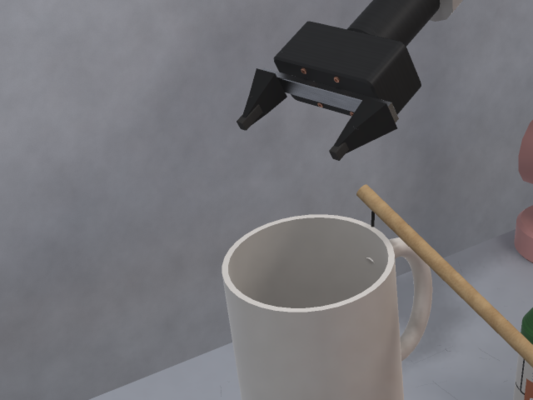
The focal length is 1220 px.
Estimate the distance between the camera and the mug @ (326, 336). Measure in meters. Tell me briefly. 0.56m from the camera.
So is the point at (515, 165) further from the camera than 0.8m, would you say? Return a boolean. true
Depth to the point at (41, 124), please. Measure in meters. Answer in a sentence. It's about 1.15m away.
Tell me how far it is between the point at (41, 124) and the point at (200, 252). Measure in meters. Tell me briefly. Just about 0.26m.
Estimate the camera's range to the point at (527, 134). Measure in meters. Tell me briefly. Maybe 1.27m.
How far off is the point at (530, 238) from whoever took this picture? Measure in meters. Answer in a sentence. I'd estimate 1.29m.
